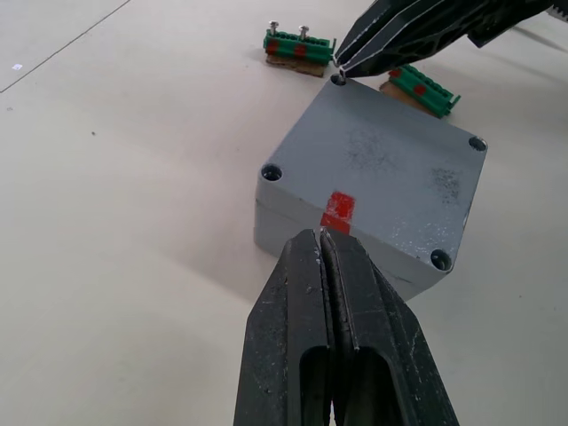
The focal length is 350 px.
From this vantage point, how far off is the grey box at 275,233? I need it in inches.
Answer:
5.9 inches
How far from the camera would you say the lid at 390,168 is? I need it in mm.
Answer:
138 millimetres
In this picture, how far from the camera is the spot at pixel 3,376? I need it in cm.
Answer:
12.9 centimetres
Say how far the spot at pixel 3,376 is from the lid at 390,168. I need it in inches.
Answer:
6.6 inches
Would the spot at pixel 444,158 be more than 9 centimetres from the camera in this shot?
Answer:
yes
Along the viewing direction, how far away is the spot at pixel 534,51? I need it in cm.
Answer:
29.5 centimetres
